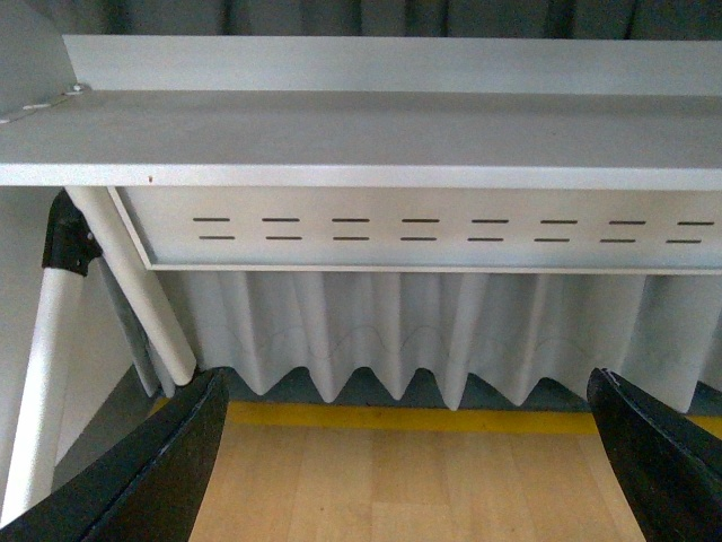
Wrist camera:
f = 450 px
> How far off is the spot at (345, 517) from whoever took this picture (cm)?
66.9 centimetres
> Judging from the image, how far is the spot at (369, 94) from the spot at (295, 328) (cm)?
40.8 centimetres
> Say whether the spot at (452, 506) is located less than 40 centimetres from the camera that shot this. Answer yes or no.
no
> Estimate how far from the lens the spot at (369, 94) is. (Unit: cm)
52.2 centimetres
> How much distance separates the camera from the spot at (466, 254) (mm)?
571 millimetres
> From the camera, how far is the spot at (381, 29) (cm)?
53.8 centimetres
